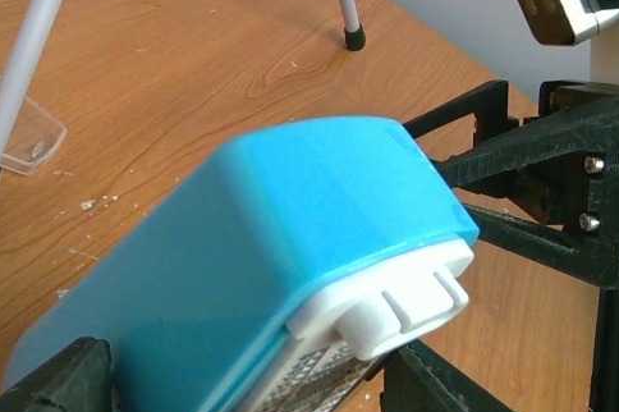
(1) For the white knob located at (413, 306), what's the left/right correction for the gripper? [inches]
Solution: right by 0.9 in
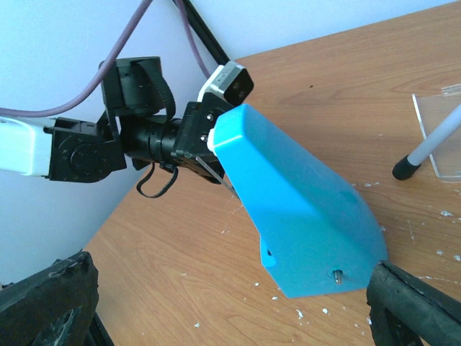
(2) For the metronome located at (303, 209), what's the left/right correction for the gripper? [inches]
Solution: right by 1.8 in
